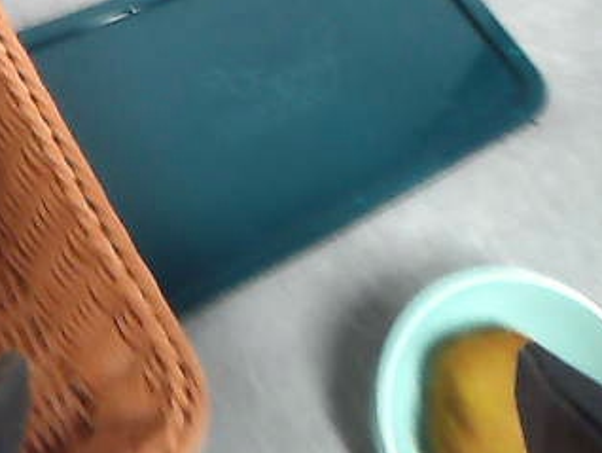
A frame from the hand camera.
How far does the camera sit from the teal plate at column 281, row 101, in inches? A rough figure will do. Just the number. 17
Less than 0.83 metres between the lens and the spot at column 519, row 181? yes
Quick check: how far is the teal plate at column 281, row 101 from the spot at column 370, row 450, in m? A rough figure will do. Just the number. 0.17
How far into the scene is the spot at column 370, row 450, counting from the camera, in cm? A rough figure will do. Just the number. 38
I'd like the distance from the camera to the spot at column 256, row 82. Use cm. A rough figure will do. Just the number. 43
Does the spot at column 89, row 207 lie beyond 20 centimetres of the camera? yes
